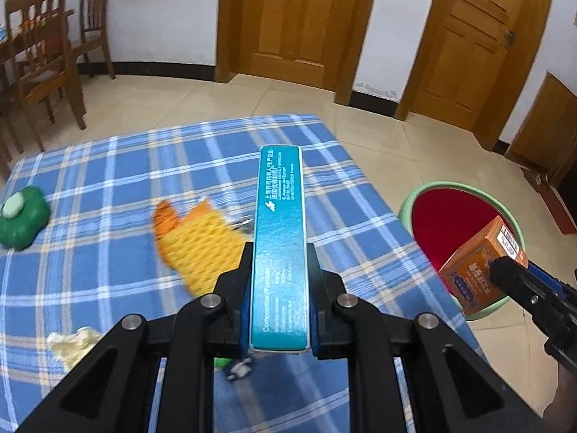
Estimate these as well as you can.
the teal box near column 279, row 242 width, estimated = 0.02 meters.
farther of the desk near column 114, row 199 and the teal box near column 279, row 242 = The desk.
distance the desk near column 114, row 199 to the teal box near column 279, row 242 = 0.27 meters.
